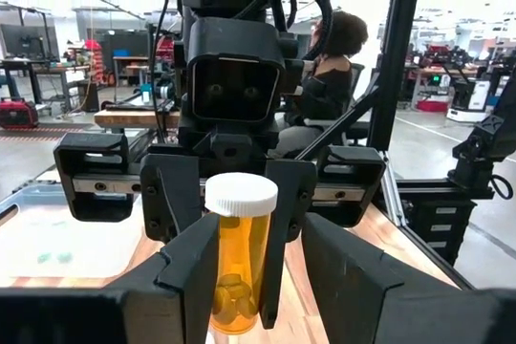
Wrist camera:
Depth aside, aligning with the white cap @ <241, 192> needs a move of 0.9 cm left and 0.8 cm up.
For the fingertips to be even with the white cap @ <241, 192>, the arm must advance 1.4 cm.
